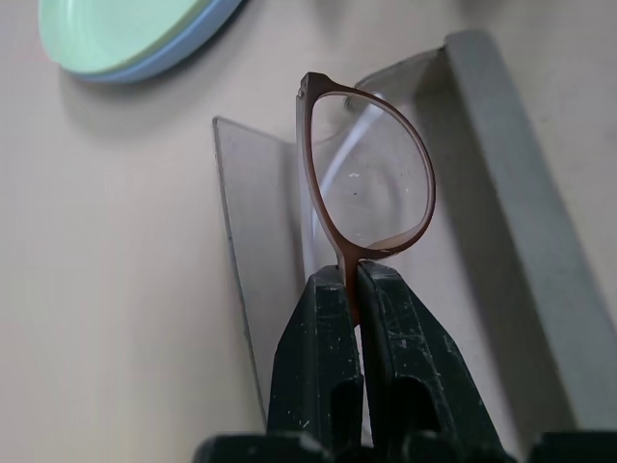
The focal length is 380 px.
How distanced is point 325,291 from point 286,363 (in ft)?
0.063

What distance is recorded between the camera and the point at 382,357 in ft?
0.216

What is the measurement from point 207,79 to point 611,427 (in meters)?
0.253

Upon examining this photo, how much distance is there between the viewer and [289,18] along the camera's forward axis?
0.728 ft

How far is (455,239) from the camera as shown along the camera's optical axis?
0.158 meters

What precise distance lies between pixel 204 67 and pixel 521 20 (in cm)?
18.0

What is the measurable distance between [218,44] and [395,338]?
0.235 meters

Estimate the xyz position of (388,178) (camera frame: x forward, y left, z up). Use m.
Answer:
(0.141, -0.030, 0.020)

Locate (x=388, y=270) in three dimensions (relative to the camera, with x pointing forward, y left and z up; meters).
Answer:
(0.090, -0.019, -0.009)

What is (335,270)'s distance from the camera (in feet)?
0.313

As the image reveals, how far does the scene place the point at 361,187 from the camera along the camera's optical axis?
142 millimetres

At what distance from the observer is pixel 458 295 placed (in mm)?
154

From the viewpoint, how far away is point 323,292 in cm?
7.9

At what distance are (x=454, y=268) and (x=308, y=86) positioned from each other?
9.3 centimetres

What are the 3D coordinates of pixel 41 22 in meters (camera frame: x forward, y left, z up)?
(0.307, 0.219, 0.174)

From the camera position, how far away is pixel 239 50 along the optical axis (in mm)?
233

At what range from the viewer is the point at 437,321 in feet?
0.233
